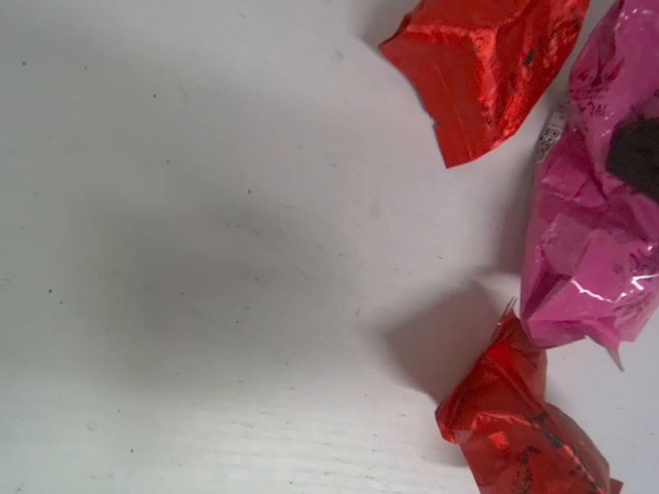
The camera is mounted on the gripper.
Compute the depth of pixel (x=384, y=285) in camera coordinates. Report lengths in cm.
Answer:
about 16.9 centimeters
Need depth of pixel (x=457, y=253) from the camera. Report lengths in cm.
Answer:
about 17.7 centimeters
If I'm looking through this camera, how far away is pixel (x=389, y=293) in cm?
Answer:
about 17.0 centimeters
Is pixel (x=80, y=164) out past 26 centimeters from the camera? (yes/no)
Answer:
no
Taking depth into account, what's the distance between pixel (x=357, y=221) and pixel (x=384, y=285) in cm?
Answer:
about 2.5 centimeters
